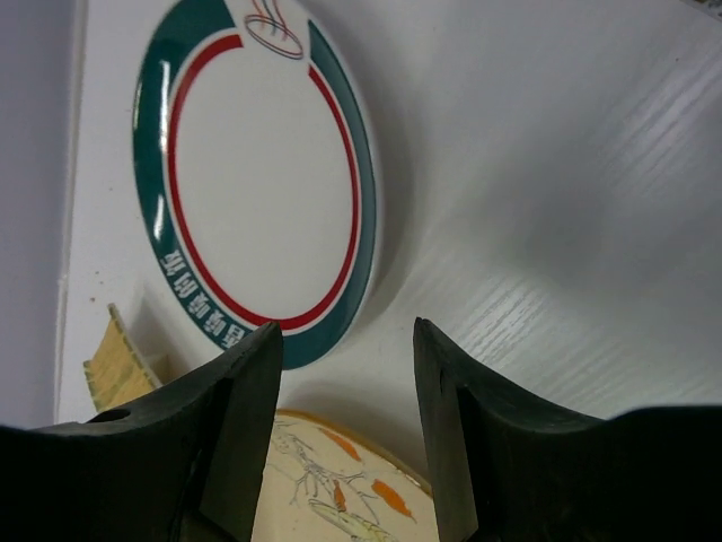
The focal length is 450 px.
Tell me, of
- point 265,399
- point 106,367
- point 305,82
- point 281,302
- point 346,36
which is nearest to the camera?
point 265,399

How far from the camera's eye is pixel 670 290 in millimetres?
149

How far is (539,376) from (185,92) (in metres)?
0.28

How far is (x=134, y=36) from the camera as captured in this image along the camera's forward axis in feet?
1.05

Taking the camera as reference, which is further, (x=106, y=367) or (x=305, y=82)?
(x=106, y=367)

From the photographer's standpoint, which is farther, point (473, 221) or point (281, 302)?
point (281, 302)

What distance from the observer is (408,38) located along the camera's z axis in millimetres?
187

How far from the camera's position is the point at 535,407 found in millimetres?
80

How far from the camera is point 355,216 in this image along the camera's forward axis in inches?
8.81

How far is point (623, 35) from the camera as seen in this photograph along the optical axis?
0.14 m

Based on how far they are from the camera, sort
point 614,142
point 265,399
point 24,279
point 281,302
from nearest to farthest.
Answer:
point 265,399
point 614,142
point 281,302
point 24,279

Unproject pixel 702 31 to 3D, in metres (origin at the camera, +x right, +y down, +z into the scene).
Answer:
(0.100, -0.072, 0.131)

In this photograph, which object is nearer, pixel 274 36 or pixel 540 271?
pixel 540 271

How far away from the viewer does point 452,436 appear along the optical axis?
8.5cm

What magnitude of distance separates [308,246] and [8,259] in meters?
0.40

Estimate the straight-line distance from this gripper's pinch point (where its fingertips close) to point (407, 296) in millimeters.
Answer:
74

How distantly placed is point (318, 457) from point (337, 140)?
189mm

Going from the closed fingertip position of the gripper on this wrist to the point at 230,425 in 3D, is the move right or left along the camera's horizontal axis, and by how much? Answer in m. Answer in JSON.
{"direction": "left", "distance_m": 0.021}

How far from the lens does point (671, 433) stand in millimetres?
33

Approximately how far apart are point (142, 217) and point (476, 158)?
0.936ft

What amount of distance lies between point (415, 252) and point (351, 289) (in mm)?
41

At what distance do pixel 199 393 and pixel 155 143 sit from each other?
0.29 m

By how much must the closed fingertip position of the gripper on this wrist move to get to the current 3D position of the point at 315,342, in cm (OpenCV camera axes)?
(-2.2, 2.0, 10.7)

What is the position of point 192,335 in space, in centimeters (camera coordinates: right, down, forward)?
(-13.9, 5.0, 36.2)

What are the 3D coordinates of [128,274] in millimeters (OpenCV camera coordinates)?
(-221, 1, 417)

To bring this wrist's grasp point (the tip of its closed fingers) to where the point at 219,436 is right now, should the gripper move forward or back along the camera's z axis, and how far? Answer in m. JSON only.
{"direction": "back", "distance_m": 0.067}

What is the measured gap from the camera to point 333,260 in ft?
0.79
